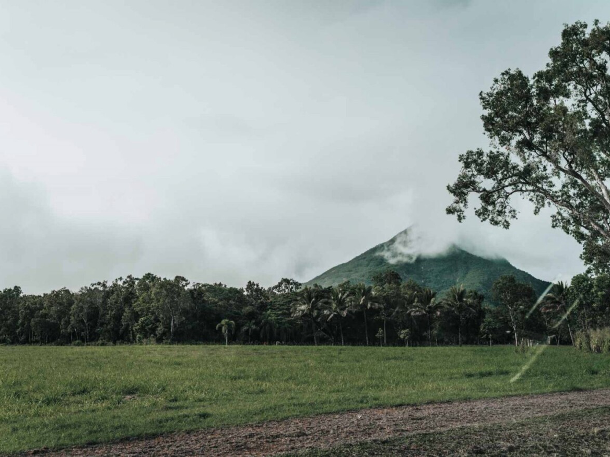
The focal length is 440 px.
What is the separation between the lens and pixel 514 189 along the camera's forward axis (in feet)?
80.9

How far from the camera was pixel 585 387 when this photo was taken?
1450 centimetres

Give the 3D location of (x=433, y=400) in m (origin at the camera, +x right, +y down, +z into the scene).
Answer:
(3.51, 4.71, 12.10)

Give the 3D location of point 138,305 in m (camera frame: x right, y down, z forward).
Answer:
(-26.80, 12.42, 71.34)

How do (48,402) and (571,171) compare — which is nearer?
(48,402)

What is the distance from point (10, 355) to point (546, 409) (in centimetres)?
3742

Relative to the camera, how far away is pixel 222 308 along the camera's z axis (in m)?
74.1

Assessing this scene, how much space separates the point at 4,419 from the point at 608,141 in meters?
27.5

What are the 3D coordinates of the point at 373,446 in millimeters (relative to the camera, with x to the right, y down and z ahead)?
(1145, 3637, 7381)

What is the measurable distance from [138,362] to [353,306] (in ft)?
153

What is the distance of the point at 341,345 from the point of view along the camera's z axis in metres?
60.1

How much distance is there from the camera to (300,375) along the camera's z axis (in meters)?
19.3

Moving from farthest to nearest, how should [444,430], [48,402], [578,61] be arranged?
[578,61] > [48,402] > [444,430]

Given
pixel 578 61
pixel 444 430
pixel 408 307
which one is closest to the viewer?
pixel 444 430

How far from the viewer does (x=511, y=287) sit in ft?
240

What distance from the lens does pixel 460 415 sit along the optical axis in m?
10.0

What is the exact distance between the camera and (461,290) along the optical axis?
243 ft

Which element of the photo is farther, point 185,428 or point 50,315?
point 50,315

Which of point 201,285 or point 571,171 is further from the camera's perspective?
point 201,285

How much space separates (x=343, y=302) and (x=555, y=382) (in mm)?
53972

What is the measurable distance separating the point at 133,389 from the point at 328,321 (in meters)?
60.1

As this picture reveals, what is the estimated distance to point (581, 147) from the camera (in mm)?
21423

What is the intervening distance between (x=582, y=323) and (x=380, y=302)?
27.0m
